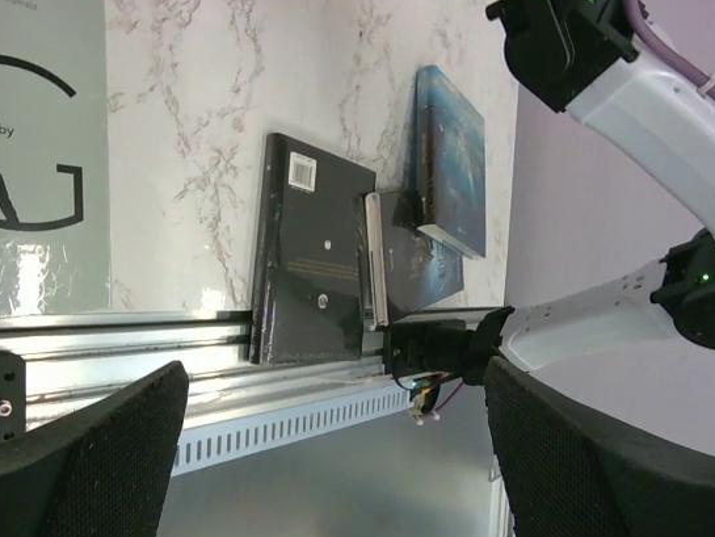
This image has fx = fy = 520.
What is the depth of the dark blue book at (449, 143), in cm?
69.6
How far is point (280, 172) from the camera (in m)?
0.48
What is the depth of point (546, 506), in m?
0.10
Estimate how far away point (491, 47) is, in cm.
80.9
